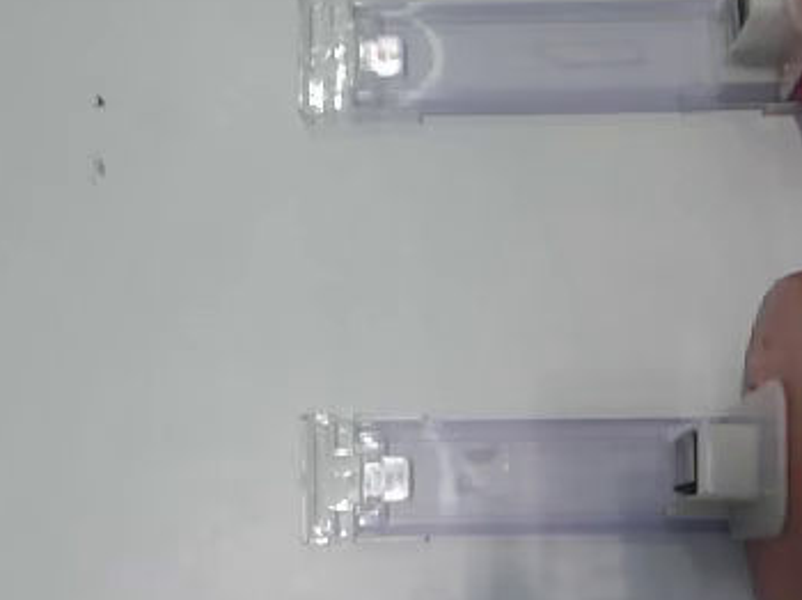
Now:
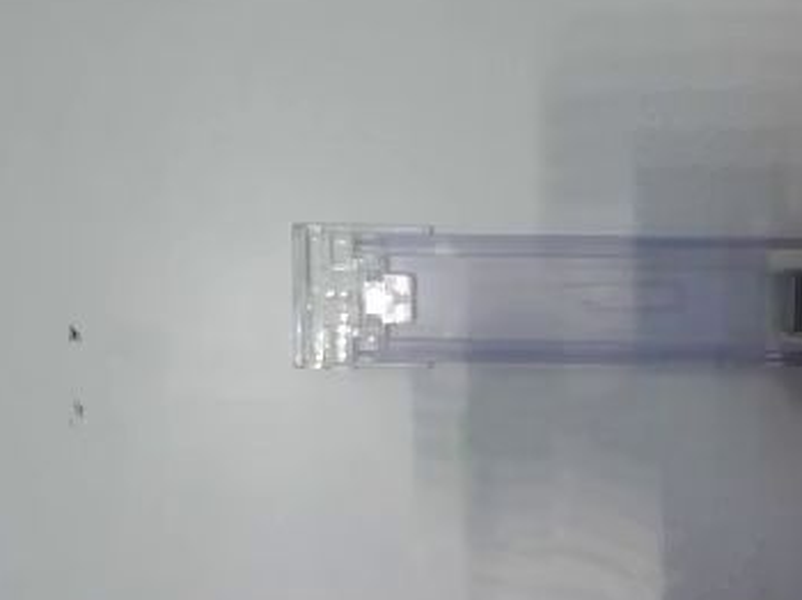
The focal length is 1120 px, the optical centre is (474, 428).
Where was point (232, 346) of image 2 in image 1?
[241, 104]
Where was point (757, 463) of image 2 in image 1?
[721, 197]
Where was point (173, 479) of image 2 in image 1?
[183, 225]
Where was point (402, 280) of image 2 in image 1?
[394, 40]
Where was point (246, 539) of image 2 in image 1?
[250, 280]
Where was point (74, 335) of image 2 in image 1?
[99, 97]
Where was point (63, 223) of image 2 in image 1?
[95, 1]
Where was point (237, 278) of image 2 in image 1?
[247, 44]
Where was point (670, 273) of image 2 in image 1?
[630, 31]
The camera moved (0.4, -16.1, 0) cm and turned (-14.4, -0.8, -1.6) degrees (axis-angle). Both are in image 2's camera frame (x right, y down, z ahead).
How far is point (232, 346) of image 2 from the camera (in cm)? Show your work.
In image 1: (241, 104)
Lens distortion: small
Corrected for the turn = (241, 104) rotated by (14.4, 0.8, 1.6) degrees = (246, -238)
Shift in y = -238 − 346 = -584 px
Pixels from centre = -238 − 428 = -666 px
Depth = (focal length × move down − pixels from centre × move ahead) / shift = (1120 × (-16.1) − (-666) × 0) / (-584) = (-18032 − 0) / (-584) = -18032 / (-584) = 30.9 cm
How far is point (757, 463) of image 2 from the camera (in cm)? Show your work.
In image 1: (721, 197)
Lens distortion: small
Corrected for the turn = (721, 197) rotated by (14.4, 0.8, 1.6) degrees = (772, -113)
Shift in y = -113 − 463 = -576 px
Pixels from centre = -113 − 428 = -541 px
Depth = (focal length × move down − pixels from centre × move ahead) / shift = (1120 × (-16.1) − (-541) × 0) / (-576) = (-18032 − 0) / (-576) = -18032 / (-576) = 31.3 cm
